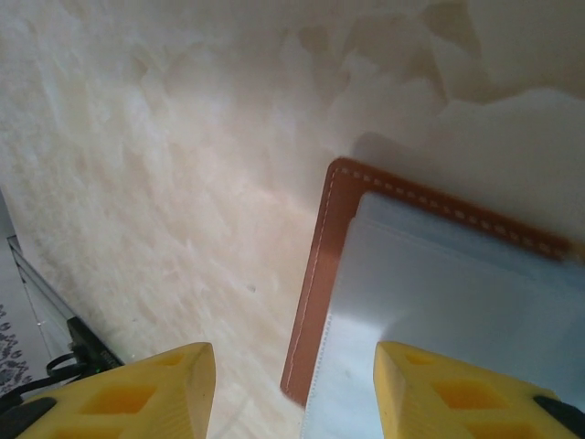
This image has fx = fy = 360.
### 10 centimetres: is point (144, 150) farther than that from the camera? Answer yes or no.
yes

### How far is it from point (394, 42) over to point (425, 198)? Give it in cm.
3.9 centimetres

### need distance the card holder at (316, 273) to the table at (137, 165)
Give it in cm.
12.5 centimetres

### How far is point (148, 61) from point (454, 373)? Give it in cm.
16.0 centimetres

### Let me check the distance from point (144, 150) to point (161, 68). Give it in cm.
4.6 centimetres

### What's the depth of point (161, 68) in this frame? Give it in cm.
14.9 centimetres

